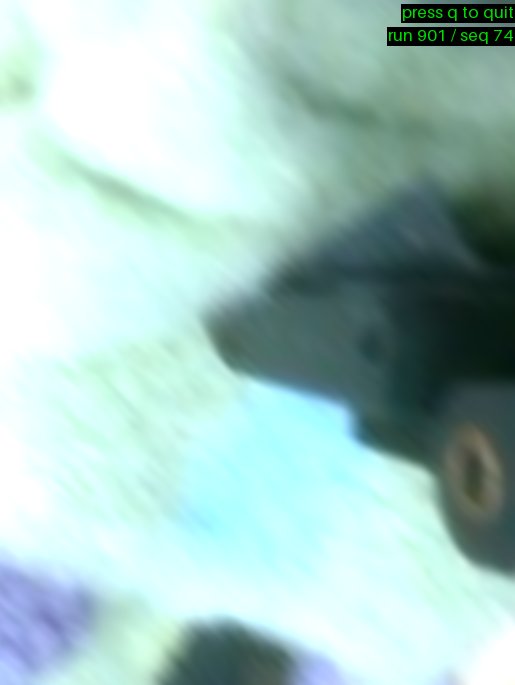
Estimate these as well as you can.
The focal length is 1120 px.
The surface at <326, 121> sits 81 mm from the camera.
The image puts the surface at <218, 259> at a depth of 86 mm.
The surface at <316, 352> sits 79 mm from the camera.
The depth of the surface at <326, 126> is 81 mm.
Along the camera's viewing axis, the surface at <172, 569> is 95 mm out.
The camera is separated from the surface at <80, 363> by 91 mm.
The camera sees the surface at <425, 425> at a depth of 77 mm.
